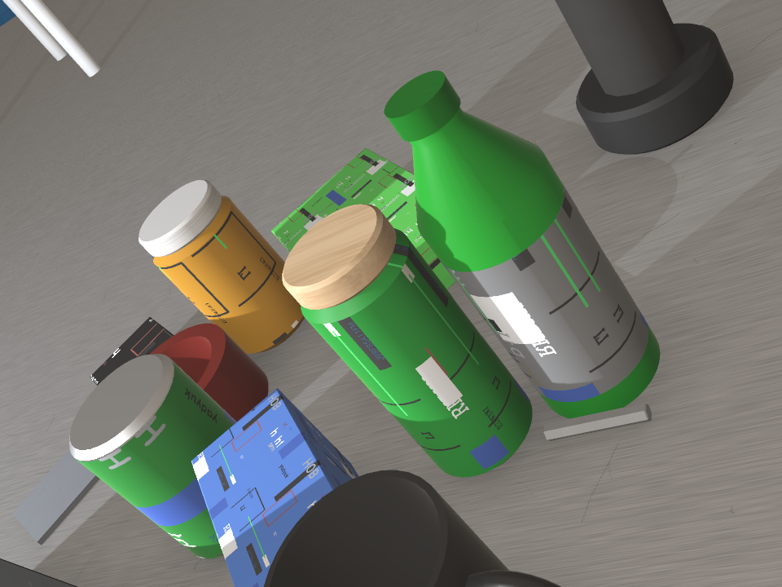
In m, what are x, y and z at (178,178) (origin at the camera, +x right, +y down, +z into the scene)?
(-0.242, -0.131, 1.068)

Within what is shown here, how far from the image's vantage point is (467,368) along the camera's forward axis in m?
0.44

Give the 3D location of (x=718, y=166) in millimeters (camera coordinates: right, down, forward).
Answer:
(192, -74, 547)

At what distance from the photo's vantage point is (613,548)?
0.41m

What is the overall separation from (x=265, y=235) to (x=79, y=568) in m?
0.33

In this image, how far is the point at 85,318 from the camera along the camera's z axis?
93.3cm

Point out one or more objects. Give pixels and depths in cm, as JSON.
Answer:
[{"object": "jar", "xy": [407, 340], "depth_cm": 42.2}, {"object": "bottle", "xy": [523, 253], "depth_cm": 40.3}]

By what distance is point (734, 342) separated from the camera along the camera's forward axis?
45.0 centimetres

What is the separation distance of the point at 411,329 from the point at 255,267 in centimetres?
25.8

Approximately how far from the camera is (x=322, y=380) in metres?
0.62

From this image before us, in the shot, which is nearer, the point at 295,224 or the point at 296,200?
the point at 295,224

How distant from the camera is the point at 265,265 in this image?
662mm

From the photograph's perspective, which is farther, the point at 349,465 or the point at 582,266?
the point at 349,465

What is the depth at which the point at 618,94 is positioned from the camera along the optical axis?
0.59 metres

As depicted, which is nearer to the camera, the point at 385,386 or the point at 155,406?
the point at 385,386

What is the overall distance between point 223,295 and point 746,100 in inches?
14.33

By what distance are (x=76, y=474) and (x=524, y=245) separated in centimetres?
45.9

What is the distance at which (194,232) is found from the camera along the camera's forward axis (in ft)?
2.06
